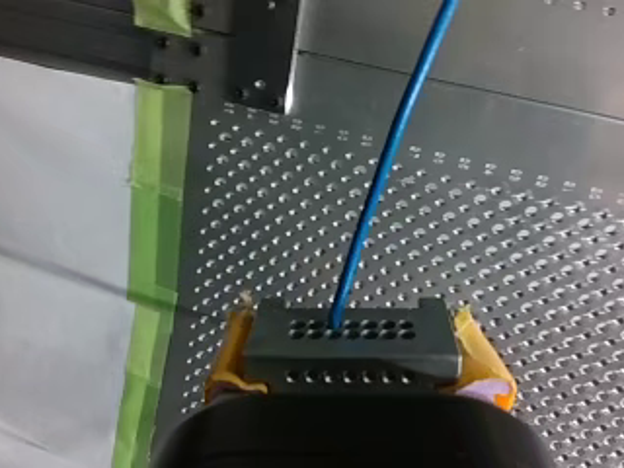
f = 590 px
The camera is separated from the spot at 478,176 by 45.9 cm.
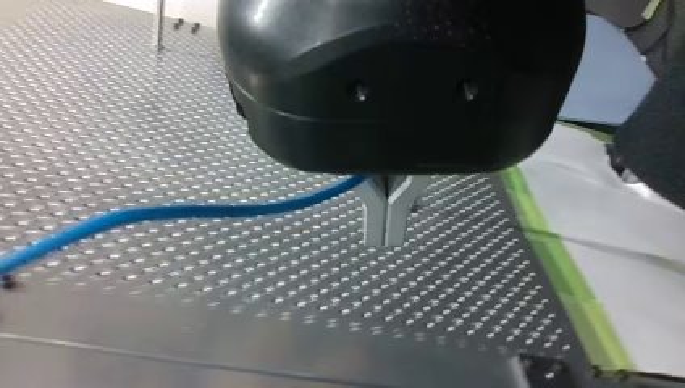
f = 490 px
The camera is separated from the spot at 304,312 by 41.6 cm.
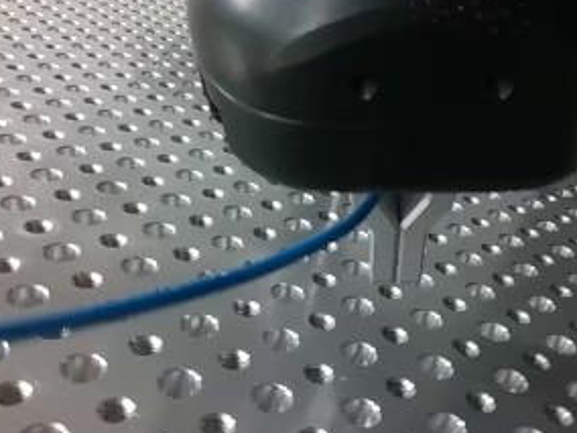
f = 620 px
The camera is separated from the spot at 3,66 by 28.2 cm.
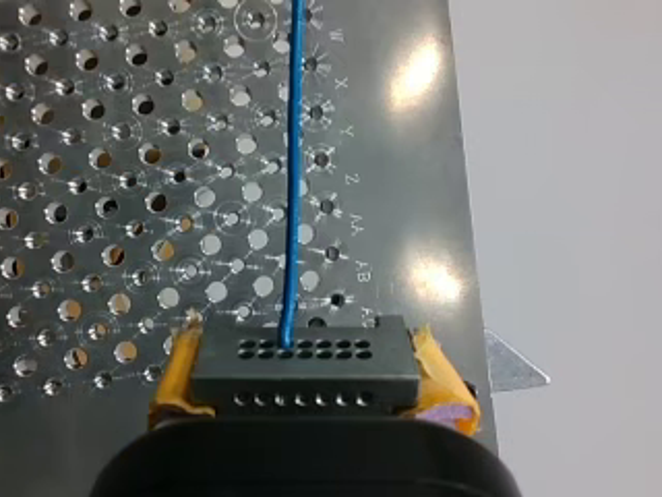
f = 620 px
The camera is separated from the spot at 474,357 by 27.2 cm.
